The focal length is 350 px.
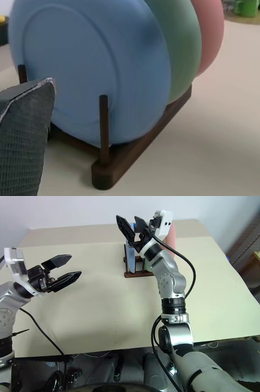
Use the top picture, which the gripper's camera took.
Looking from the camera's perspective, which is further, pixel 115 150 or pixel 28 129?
pixel 115 150

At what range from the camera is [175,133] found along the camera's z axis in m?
0.41

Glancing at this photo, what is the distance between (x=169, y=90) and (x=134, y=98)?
0.04 meters

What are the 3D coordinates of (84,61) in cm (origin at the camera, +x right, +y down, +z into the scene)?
(-3.9, -3.2, 30.8)

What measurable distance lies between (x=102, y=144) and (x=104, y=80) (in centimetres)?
6.3

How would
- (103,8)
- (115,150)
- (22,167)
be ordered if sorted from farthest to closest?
(115,150) > (103,8) > (22,167)

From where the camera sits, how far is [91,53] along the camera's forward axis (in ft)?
0.98

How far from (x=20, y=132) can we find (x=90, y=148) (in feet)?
0.99

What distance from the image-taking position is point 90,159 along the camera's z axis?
0.37 m

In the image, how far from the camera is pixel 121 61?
289mm

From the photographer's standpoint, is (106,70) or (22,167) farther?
(106,70)

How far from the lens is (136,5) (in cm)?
27.7

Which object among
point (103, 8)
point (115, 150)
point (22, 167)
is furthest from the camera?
point (115, 150)

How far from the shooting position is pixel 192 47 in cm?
34.1

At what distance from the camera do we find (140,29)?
28.0 centimetres

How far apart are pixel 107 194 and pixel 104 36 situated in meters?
0.15

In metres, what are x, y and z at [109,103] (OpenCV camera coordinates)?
(-0.018, 0.004, 0.316)

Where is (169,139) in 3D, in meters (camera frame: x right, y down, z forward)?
(0.044, 0.046, 0.404)

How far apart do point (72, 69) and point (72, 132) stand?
0.255ft

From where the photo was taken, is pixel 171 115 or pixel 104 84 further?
pixel 171 115

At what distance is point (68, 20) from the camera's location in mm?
294

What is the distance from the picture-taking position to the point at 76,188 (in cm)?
34.0

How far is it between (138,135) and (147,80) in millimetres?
68
